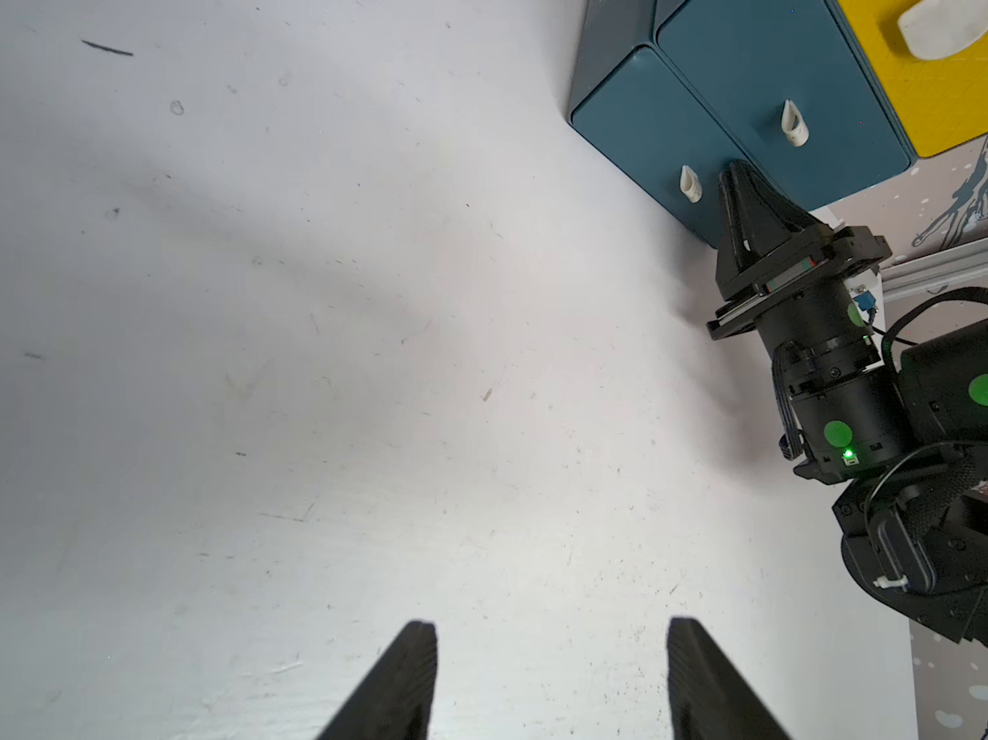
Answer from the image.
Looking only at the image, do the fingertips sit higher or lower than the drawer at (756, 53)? lower
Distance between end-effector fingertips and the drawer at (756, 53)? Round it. 0.29 metres
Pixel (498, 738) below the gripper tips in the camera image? yes
